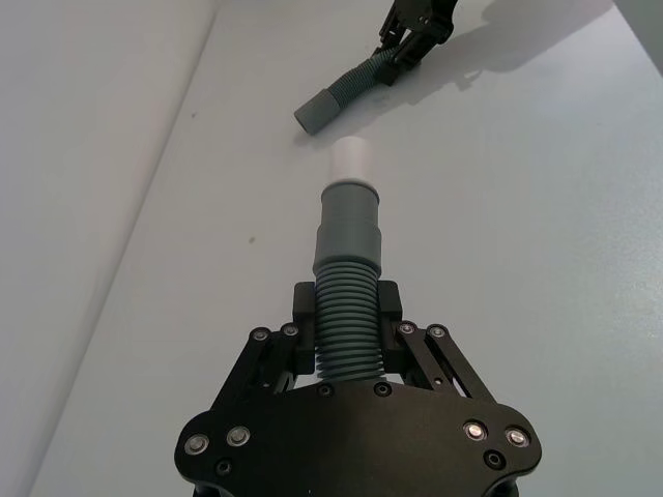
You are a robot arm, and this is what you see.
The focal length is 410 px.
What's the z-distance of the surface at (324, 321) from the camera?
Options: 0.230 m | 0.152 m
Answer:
0.152 m
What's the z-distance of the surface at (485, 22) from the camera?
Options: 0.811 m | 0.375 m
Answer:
0.375 m
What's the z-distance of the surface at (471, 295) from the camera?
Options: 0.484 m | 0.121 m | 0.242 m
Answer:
0.242 m
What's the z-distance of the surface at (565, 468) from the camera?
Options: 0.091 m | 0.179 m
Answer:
0.179 m
